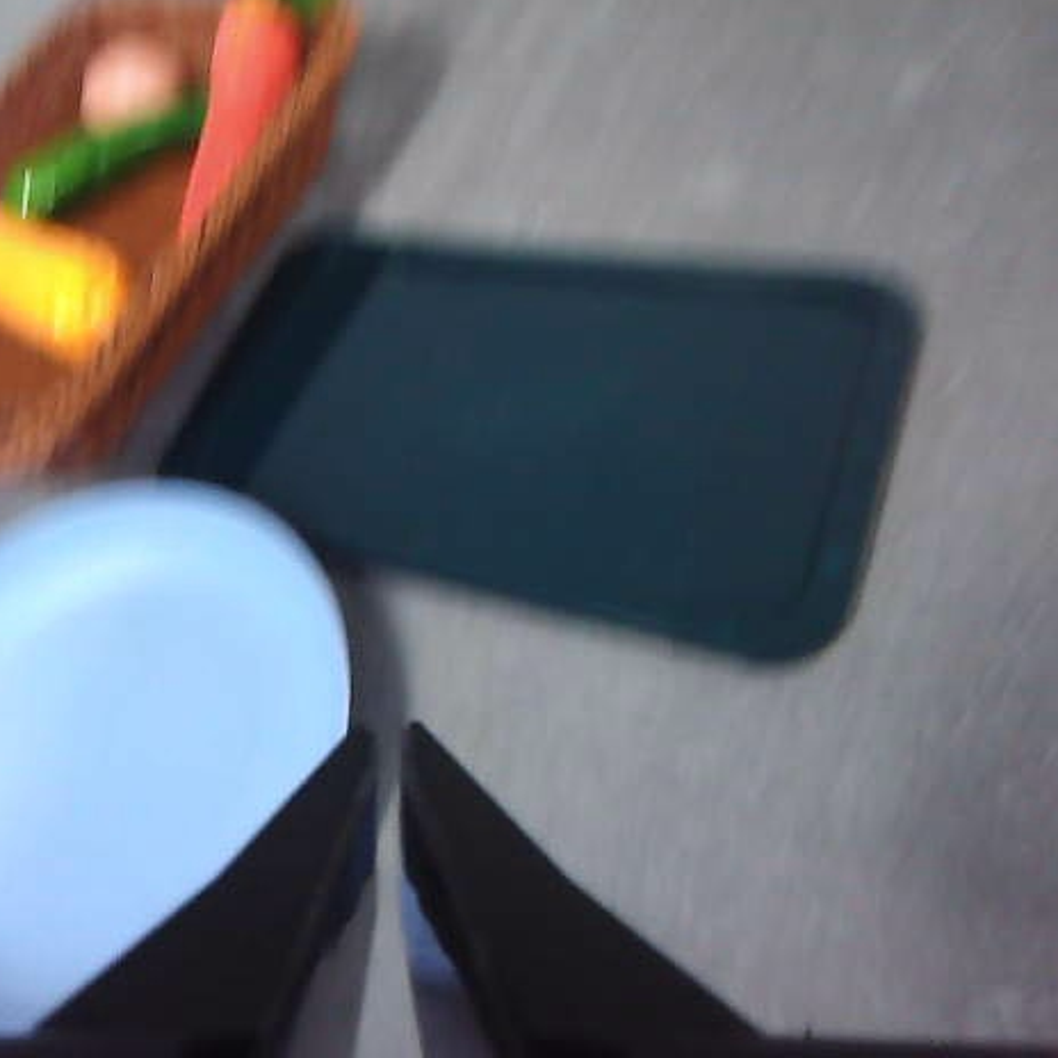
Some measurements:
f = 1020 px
I'd like the distance from the camera to the flat black tray at x=568, y=432. Roughly is fine.
Depth: 38 centimeters.
Is the plate at x=92, y=717 nearer the camera than the corn at x=35, y=279, or is it the reverse?
The plate, it seems.
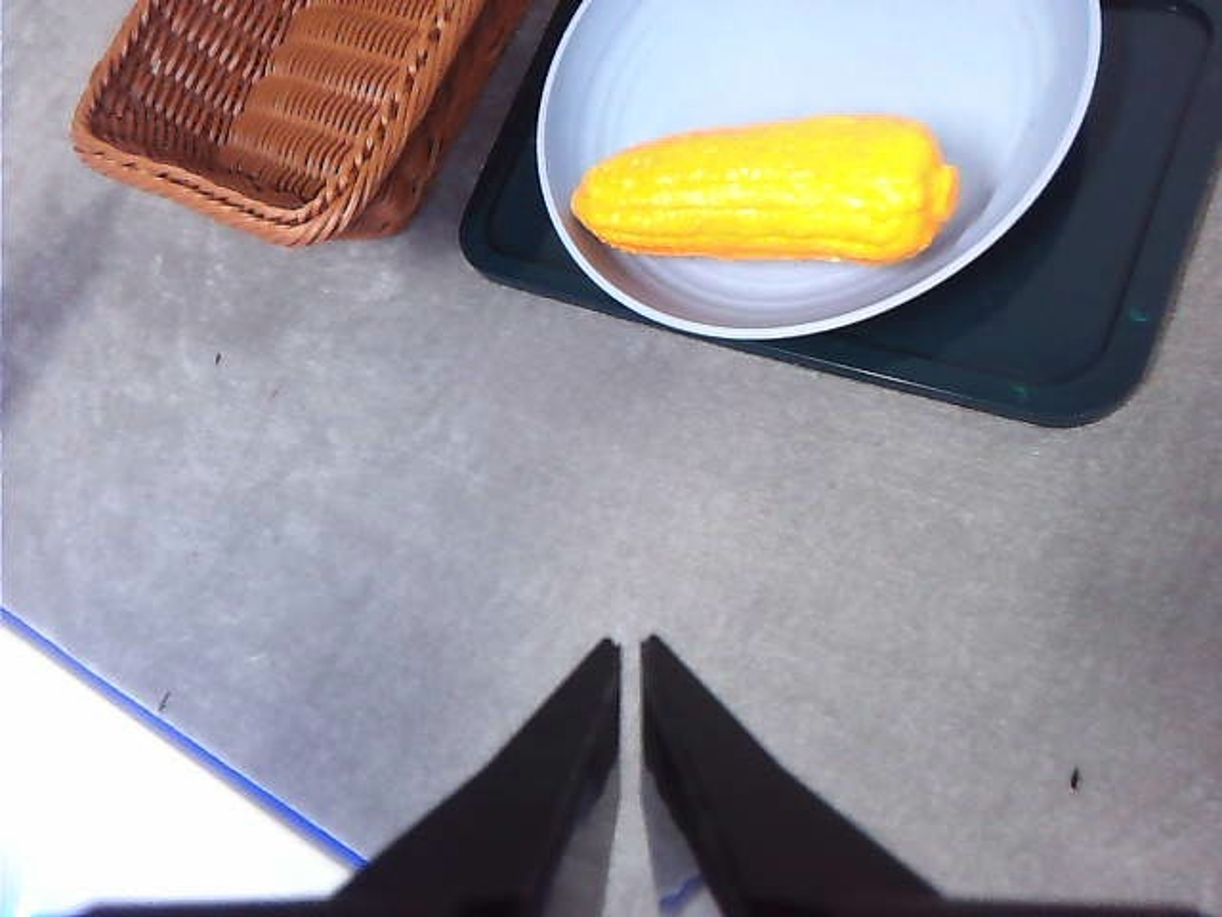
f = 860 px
I'd like the distance from the camera to the flat black tray at x=1070, y=287. Roughly is fine.
Depth: 28 centimeters.
Is the brown wicker basket at x=289, y=115 nearer the camera than the light-blue plate at x=631, y=79, or is it the reverse?
The light-blue plate, it seems.
